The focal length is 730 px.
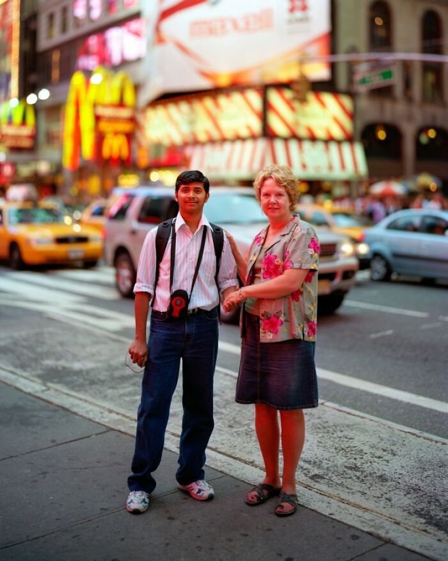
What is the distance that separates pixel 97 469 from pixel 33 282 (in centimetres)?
1079

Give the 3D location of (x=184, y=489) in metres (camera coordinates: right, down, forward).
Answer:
(-0.23, 1.21, 4.23)

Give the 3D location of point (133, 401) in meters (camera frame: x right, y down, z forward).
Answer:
(-0.77, 1.03, 6.23)

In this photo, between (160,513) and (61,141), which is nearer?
(160,513)

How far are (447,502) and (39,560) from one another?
2211mm

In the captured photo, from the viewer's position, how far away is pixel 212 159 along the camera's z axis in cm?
3447

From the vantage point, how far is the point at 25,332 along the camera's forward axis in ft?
30.3

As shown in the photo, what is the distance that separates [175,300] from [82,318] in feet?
21.9

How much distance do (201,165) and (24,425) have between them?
30.5m

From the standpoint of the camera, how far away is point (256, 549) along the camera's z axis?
11.6ft

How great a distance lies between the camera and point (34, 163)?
55875 millimetres

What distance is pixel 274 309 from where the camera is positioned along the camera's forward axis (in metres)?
3.92

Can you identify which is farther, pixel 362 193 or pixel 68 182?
pixel 68 182

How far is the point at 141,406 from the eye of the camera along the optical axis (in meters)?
4.10

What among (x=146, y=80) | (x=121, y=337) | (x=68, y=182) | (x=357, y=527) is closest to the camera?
(x=357, y=527)

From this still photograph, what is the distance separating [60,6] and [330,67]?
88.8 feet

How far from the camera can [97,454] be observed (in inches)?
190

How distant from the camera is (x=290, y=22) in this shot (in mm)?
34812

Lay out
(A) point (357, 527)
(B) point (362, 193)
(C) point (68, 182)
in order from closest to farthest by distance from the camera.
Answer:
(A) point (357, 527) → (B) point (362, 193) → (C) point (68, 182)

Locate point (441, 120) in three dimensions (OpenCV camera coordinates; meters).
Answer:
(11.41, -8.40, 38.38)

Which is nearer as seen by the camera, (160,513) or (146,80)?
(160,513)

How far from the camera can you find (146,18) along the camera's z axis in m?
41.6

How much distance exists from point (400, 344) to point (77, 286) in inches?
291
